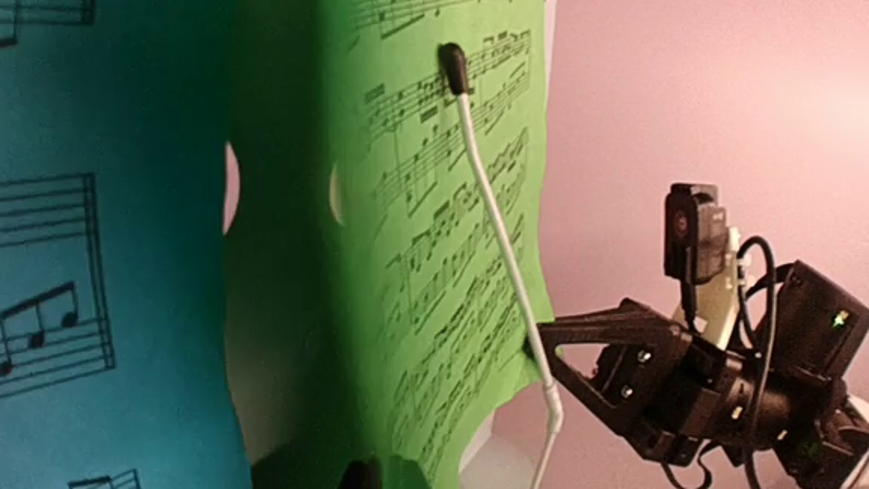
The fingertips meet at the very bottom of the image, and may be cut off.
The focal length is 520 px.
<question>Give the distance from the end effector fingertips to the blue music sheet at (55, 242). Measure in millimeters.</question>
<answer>76 mm</answer>
